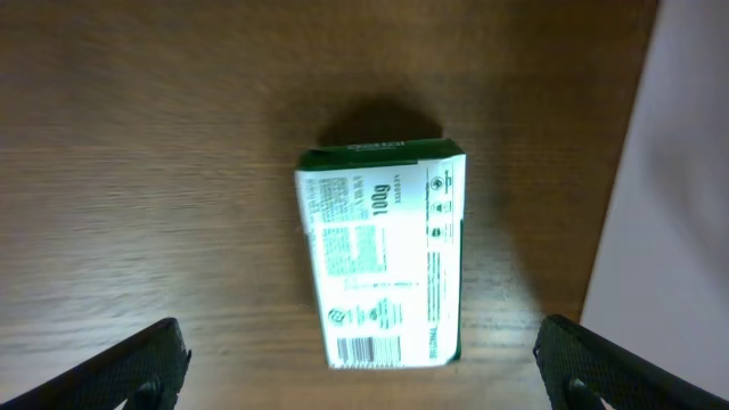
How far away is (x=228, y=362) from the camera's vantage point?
0.606 feet

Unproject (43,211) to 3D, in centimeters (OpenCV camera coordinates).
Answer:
(-13.7, 0.2, 15.5)

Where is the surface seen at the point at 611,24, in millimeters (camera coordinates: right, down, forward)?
(86, -63, 127)

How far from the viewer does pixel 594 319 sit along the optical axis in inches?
6.72

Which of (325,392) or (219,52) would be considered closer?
(219,52)

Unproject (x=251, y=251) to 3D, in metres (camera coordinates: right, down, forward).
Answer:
(-0.050, 0.020, 0.162)

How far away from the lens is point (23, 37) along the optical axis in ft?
0.428

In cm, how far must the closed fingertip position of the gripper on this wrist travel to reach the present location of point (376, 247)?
4.0

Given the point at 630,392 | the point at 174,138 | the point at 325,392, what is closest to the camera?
the point at 630,392

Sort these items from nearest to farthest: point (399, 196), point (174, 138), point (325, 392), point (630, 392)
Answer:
point (630, 392) < point (399, 196) < point (174, 138) < point (325, 392)

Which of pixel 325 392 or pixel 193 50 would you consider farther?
pixel 325 392

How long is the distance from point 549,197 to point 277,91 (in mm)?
116

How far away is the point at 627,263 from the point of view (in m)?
0.159

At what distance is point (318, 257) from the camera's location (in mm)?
132

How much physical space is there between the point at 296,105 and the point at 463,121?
0.206 feet

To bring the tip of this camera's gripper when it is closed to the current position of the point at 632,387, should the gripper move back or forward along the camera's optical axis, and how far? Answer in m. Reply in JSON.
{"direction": "back", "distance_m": 0.032}

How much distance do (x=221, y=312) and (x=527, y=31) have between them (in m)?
0.173

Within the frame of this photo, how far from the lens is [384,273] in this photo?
0.134 meters

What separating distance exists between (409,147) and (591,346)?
80mm

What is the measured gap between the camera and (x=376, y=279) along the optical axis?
5.29 inches

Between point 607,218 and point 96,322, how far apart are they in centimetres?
23.7

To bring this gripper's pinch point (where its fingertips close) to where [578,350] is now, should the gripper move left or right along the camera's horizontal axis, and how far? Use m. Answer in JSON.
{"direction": "right", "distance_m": 0.046}

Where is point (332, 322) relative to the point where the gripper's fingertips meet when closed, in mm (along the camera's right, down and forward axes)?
(-12, 11, 47)

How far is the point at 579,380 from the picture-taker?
0.259 ft

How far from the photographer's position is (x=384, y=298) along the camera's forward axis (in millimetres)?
138

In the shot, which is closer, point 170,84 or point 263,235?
point 170,84

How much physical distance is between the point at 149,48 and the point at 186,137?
3.3cm
